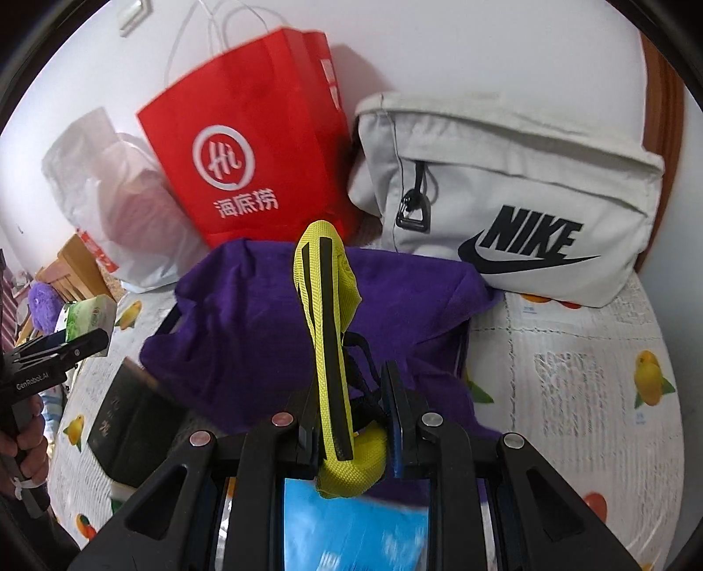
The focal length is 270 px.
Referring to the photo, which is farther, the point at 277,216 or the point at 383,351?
the point at 277,216

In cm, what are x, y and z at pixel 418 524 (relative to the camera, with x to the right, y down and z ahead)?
(3.1, 11.7, 10.1)

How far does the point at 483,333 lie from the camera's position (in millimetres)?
230

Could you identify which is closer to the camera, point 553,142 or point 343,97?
point 553,142

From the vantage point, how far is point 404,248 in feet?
0.870

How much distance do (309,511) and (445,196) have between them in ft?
0.809

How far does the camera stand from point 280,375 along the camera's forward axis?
0.773 ft

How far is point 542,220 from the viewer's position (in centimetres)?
18.0

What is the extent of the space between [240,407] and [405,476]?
0.200 metres

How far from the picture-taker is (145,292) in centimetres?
38.9

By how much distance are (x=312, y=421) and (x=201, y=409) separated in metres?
0.177

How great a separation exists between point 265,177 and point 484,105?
0.761 feet

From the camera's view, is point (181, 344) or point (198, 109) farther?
point (181, 344)

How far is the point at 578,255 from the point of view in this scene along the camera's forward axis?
0.182 meters

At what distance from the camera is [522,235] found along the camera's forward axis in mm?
194

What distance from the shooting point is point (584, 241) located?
17.3 cm

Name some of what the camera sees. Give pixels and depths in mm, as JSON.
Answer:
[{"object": "blue pack", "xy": [351, 522], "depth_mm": 105}, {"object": "yellow pouch", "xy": [327, 325], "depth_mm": 84}, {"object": "purple cloth", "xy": [263, 316], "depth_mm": 289}, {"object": "red paper bag", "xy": [255, 158], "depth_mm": 247}]

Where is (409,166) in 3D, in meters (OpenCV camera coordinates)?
(0.046, -0.117, 0.217)
